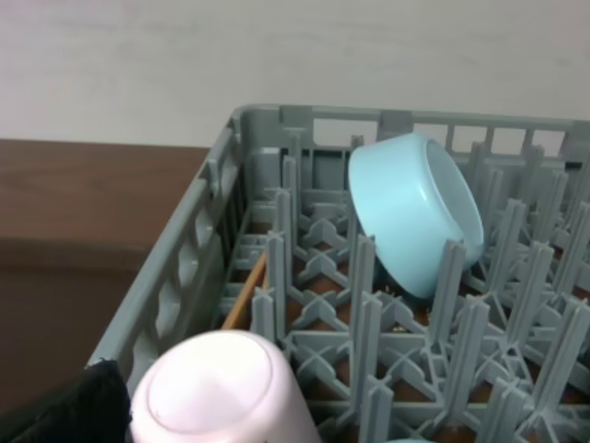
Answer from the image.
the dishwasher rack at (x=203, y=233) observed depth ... 329 mm
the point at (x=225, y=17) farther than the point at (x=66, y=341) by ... 210 mm
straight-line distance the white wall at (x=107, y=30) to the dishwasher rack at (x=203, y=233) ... 358 mm
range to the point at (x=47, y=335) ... 345 mm
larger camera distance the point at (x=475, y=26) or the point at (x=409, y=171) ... the point at (x=475, y=26)
